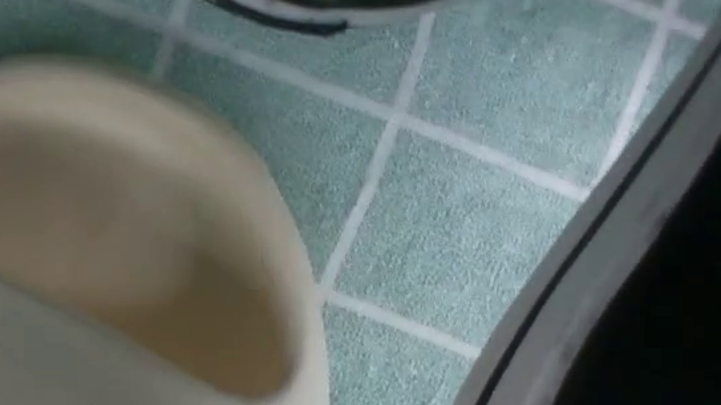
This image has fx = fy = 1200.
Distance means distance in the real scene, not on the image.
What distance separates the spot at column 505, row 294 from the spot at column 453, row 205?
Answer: 2.2 centimetres
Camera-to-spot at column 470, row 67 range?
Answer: 25.2 centimetres
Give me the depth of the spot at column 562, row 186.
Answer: 26.1 centimetres
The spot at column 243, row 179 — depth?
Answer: 22.4 centimetres
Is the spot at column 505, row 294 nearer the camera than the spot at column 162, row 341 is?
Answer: No
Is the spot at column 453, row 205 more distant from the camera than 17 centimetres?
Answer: Yes
